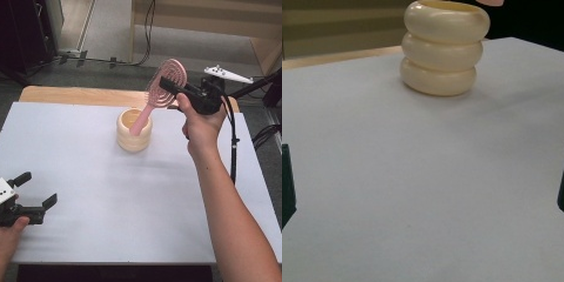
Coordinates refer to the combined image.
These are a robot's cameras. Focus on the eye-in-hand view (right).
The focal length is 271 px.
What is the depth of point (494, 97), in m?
0.359
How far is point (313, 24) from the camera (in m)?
1.405
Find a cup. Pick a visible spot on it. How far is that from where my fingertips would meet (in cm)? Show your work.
Where the fingertips would meet: at (421, 153), depth ≈ 11.2 cm
Cup: at (445, 46), depth ≈ 30.8 cm
Forward = object depth − fingertip depth = 30.8 − 11.2 = 19.6 cm
Right of the fingertips ≈ 4.5 cm
Down from the fingertips ≈ -12.0 cm
Total distance = √(forward² + right² + down²) = √(19.6² + 4.5² + (-12.0)²) = 23.4 cm
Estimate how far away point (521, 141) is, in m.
0.273
